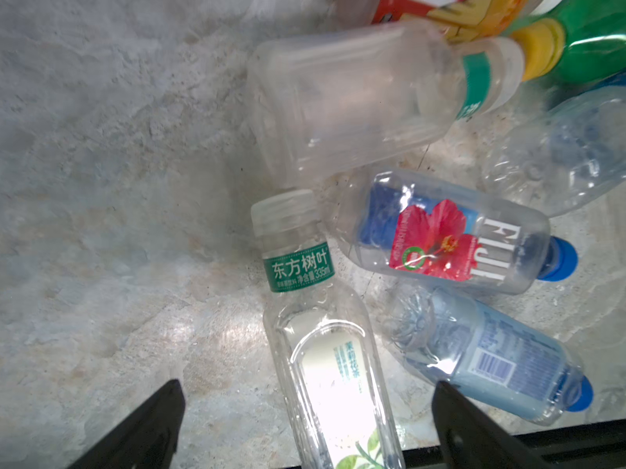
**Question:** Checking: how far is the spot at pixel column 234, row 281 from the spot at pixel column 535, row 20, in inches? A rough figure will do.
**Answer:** roughly 10 inches

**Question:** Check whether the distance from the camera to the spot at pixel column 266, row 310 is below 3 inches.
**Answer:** no

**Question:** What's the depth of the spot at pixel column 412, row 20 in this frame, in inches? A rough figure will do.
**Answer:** roughly 6 inches

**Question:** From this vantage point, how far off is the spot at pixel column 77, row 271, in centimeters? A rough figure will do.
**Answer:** roughly 15 centimeters

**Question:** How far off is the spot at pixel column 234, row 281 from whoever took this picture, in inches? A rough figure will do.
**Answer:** roughly 7 inches

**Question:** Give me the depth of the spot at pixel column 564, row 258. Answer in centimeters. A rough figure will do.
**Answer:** roughly 18 centimeters

